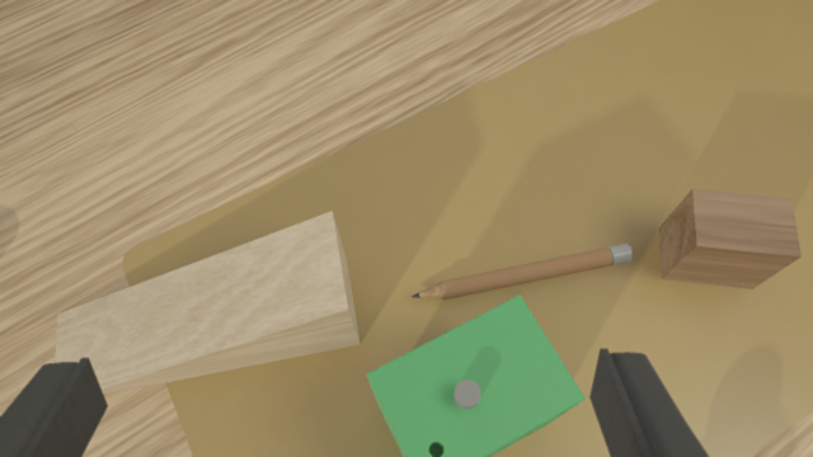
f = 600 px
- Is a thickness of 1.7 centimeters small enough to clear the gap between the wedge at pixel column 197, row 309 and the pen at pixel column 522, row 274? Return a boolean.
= true
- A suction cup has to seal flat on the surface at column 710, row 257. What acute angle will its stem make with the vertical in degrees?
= 90
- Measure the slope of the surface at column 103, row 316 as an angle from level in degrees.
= 21
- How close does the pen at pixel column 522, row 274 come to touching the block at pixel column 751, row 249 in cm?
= 1.7
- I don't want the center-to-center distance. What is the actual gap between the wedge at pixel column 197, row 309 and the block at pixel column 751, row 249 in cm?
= 16.4
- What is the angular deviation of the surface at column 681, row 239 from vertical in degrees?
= 0
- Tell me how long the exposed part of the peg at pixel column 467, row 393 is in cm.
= 0.7
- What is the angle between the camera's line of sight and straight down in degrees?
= 25
